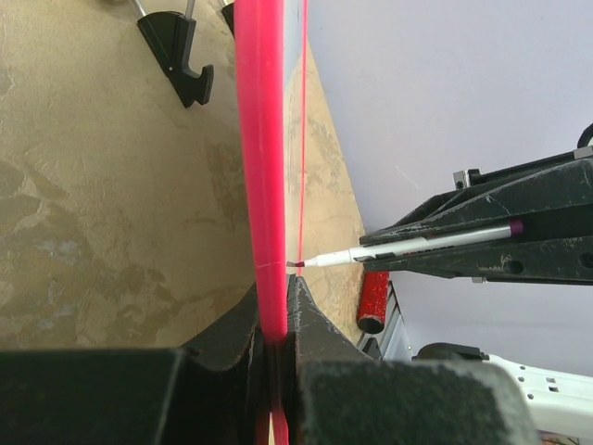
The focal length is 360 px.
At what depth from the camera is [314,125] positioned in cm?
57.6

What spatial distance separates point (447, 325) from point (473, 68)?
471mm

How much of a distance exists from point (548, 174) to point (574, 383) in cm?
31.6

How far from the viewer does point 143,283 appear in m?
0.227

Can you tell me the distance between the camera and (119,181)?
22.9 cm

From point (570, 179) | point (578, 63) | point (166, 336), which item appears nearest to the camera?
point (570, 179)

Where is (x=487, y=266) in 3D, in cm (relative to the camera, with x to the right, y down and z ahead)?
(10.3, 2.3, 19.9)

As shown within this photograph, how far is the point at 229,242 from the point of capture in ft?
1.029

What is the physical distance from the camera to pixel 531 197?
18.6 cm

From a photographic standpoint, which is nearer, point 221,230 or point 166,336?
point 166,336

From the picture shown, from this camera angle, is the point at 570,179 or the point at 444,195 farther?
the point at 444,195

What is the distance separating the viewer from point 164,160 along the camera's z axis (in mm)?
268

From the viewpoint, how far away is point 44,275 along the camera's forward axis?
17.7 cm

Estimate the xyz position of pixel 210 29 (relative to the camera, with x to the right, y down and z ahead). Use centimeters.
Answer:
(-9.4, -20.2, 36.8)

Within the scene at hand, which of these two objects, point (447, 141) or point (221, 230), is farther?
point (447, 141)

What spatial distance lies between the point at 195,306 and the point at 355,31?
0.583m

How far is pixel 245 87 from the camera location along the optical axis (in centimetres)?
6.6

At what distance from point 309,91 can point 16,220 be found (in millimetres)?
492

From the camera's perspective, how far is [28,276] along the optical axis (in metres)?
0.171

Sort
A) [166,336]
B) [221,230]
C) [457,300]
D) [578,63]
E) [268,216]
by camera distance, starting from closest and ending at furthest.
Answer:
[268,216] < [166,336] < [221,230] < [578,63] < [457,300]

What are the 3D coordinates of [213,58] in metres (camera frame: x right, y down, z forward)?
(-0.089, -0.167, 0.360)

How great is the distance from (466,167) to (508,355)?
367 millimetres

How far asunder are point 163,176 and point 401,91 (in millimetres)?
507
